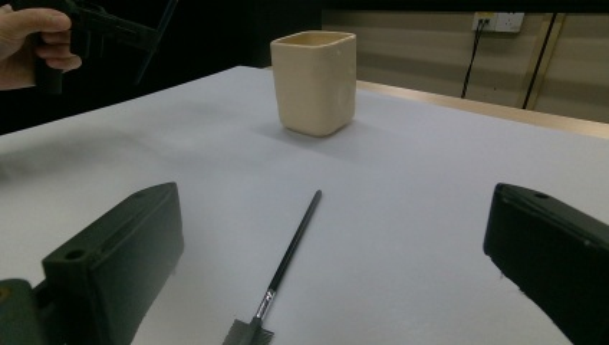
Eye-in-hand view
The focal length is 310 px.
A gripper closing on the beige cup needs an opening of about 10 centimeters.
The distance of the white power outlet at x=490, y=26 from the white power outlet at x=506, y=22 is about 5 centimeters.
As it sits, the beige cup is 11 centimeters tall.
